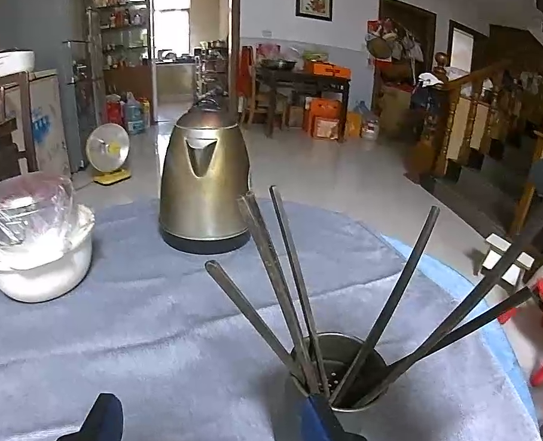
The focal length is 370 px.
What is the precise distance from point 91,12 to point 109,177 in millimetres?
2053

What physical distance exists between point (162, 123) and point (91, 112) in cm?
133.1

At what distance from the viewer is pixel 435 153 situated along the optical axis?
3020 millimetres

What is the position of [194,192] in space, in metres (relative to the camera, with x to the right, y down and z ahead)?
(-0.112, -0.043, 0.535)

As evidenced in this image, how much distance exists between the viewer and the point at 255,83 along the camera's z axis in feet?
13.825

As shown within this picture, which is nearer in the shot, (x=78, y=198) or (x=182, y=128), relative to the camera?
(x=182, y=128)

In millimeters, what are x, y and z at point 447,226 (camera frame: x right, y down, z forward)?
(1245, -21, 2406)

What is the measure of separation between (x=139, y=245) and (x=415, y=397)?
474 millimetres

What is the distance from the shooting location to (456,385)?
1.231ft

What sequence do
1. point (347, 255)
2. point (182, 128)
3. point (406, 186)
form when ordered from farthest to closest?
point (406, 186) > point (347, 255) > point (182, 128)

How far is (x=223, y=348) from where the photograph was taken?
39.5 cm

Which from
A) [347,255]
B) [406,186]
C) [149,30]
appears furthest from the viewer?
[149,30]

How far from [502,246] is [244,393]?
1.922 meters

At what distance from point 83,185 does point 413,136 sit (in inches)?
149.75

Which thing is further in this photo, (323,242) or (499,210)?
(499,210)

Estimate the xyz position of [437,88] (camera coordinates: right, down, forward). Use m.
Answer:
(1.399, -1.165, 2.726)

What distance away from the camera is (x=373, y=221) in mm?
2266

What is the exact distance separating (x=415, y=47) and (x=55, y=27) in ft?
14.519

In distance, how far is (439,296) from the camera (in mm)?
520

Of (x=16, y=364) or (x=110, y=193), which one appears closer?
(x=16, y=364)

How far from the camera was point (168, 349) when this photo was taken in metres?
0.383

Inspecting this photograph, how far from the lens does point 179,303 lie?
0.457 m

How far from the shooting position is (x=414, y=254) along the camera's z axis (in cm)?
27.7
